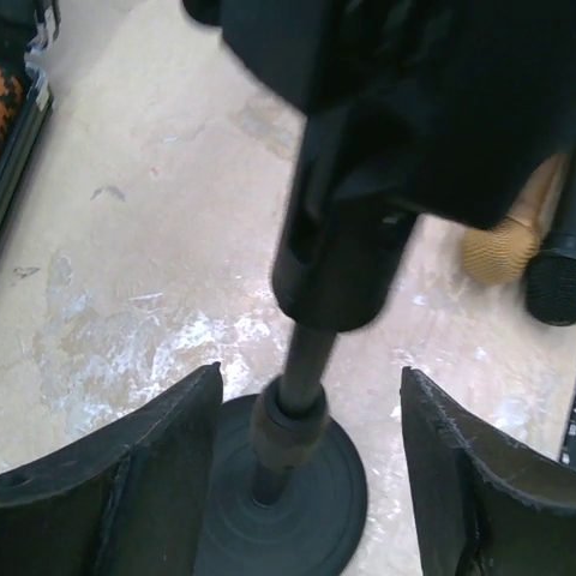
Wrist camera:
If this photo were rotated 180 degrees, which side would the black mic at column 563, row 285 be on, left or right? Answer in JSON.
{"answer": "left"}

To push the black mic at column 563, row 285 off the nearer of the photo's left and right edges, which side of it do I poke, left or right? Answer in JSON.
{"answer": "left"}

